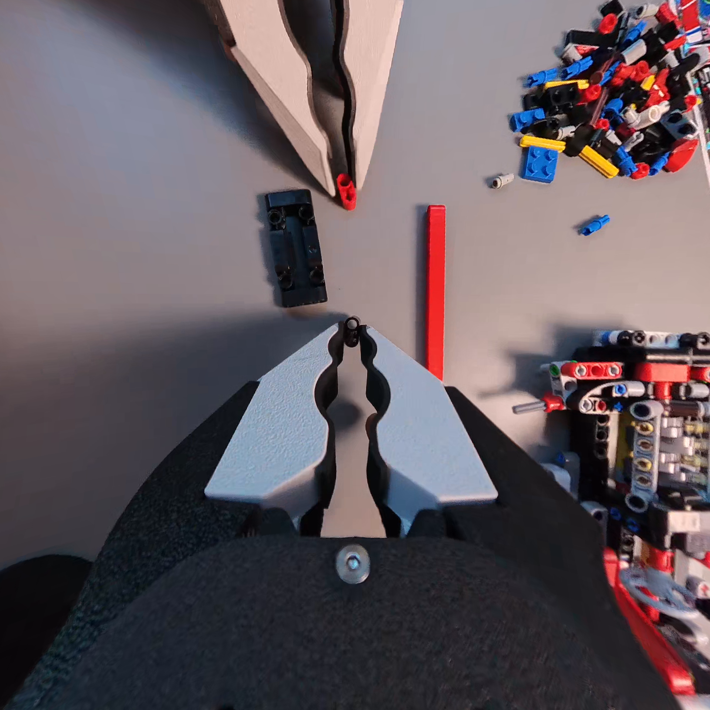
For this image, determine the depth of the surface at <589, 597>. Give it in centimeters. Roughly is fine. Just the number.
5
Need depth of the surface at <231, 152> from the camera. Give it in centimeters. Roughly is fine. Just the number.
15
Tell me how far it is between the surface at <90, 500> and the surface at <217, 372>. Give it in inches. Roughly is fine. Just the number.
4
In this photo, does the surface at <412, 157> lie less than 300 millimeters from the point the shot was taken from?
Yes.
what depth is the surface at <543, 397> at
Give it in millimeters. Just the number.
151
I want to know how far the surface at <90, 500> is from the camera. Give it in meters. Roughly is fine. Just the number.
0.16
